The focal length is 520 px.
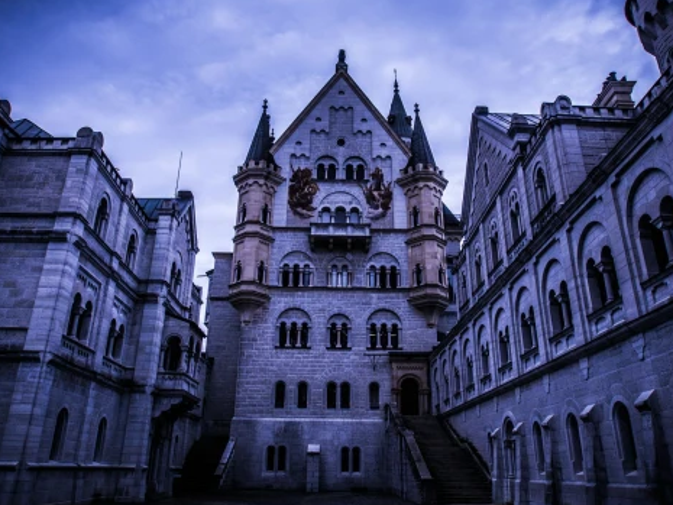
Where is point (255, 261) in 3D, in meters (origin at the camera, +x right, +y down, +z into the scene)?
(-5.93, 0.61, 38.43)

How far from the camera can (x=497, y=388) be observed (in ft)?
75.3

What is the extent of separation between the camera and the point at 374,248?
133 feet

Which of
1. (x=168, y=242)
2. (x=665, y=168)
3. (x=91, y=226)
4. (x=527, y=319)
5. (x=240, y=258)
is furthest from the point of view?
(x=240, y=258)

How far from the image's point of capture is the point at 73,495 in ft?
74.6

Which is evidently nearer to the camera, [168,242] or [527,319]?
[527,319]

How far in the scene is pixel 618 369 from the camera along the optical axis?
45.1ft

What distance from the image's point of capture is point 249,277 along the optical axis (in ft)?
124

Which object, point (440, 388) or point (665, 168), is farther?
point (440, 388)

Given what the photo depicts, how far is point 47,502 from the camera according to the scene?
827 inches

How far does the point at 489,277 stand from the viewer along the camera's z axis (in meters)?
26.7

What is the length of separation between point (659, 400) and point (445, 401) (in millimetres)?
21835

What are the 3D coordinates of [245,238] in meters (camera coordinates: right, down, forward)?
(-6.77, -1.12, 38.92)

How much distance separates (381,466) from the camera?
34397 mm

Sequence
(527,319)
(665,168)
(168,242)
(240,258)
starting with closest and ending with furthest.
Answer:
(665,168) → (527,319) → (168,242) → (240,258)

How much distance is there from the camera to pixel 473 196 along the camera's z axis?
102 feet

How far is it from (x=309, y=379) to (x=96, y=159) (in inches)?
794

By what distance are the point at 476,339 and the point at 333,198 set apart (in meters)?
18.7

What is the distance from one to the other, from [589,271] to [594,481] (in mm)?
6000

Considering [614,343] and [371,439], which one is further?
[371,439]

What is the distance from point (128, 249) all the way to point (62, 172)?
21.3 ft

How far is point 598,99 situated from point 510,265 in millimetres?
9892

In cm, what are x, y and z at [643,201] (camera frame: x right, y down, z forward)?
(793, -131, 1294)
